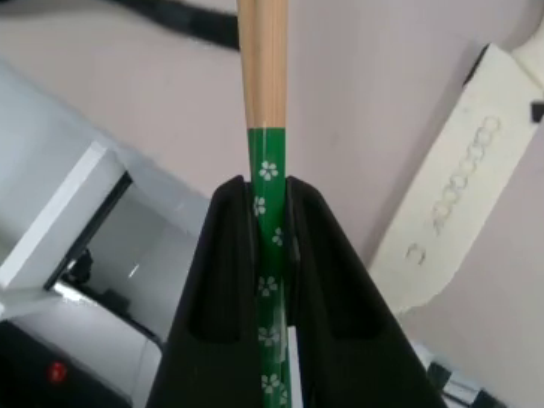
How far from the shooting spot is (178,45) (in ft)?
0.768

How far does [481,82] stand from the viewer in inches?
9.62

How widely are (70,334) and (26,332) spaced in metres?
0.067

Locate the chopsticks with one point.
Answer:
(262, 26)

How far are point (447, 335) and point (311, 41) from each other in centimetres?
15.8

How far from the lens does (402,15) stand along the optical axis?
253 mm

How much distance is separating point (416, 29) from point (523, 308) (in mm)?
148

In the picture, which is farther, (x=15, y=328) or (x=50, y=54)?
(x=15, y=328)

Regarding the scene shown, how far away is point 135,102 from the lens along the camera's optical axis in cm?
23.4

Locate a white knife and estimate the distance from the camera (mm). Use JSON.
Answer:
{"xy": [490, 145], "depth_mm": 242}

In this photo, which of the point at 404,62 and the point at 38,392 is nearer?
the point at 404,62

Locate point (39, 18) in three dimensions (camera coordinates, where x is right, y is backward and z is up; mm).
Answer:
(-113, -230, 90)

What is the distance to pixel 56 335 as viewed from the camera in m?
0.734

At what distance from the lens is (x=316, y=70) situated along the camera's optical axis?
0.798 ft

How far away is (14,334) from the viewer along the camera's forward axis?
71.7 cm

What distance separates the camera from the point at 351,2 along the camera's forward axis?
250 millimetres

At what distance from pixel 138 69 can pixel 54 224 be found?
1.093 ft

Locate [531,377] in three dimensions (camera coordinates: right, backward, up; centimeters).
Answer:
(12.6, -25.1, -8.5)
